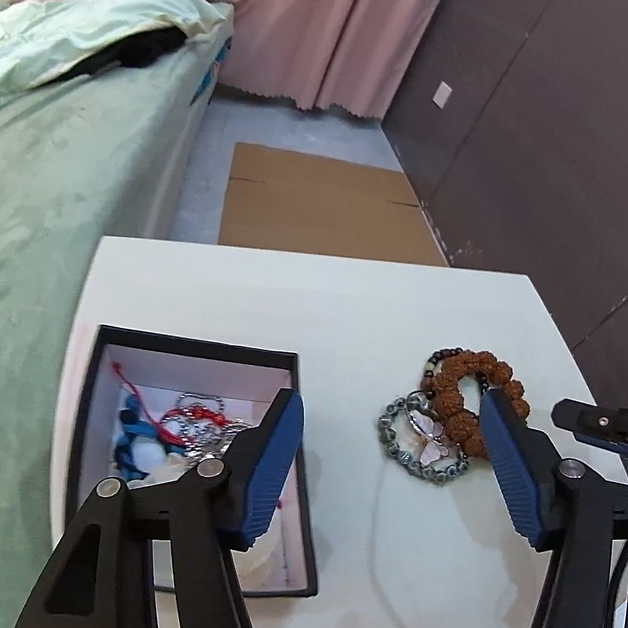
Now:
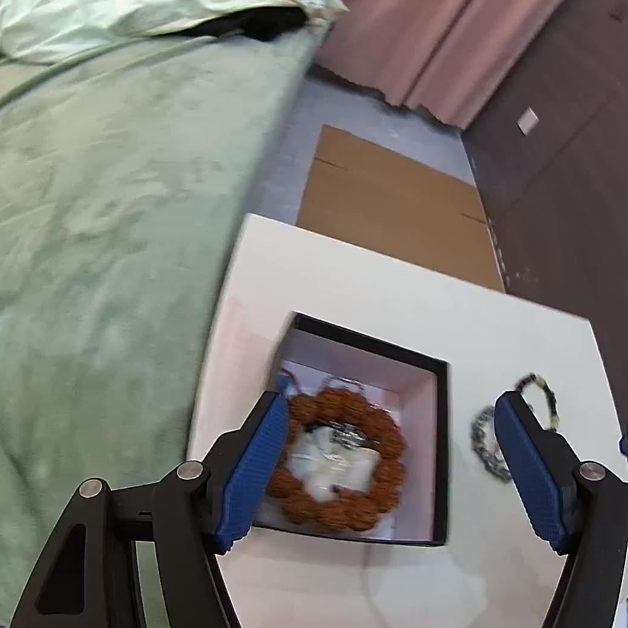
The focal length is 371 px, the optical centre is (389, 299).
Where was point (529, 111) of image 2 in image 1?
[442, 85]
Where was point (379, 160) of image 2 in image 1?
[297, 166]
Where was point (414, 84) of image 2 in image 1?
[322, 83]
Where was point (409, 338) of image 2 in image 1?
[283, 335]
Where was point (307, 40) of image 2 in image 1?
[188, 58]
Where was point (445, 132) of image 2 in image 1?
[364, 126]
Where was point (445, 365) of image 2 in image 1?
[294, 358]
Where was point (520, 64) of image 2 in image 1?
[426, 41]
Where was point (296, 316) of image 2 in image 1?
[101, 328]
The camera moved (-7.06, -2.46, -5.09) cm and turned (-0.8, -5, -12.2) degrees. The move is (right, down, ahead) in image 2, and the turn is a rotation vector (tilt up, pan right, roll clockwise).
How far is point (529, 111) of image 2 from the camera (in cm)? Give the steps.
In image 1: (442, 85)
Lens distortion: too large to triangulate
Estimated depth ≈ 122.9 cm
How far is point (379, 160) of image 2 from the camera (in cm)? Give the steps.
In image 1: (297, 166)
Lens distortion: too large to triangulate
Estimated depth ≈ 125.2 cm
